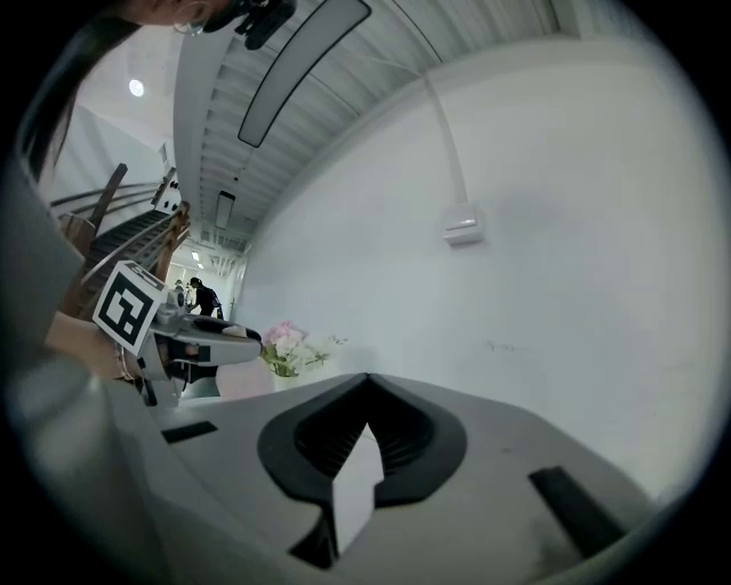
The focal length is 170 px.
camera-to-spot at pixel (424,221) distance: 460mm
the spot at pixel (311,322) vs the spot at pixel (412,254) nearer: the spot at pixel (412,254)
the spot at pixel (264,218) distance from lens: 2373mm
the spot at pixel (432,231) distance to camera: 436mm
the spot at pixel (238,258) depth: 3656mm
